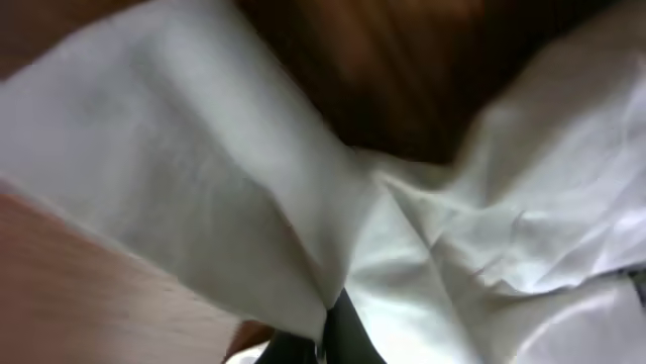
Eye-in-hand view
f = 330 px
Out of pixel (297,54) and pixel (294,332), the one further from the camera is pixel (297,54).
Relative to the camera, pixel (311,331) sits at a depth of 0.066 meters.
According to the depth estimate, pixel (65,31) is 0.074 meters from the camera.
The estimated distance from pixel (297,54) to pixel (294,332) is 0.070 meters.
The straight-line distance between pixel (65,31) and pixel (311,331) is 0.086 meters.
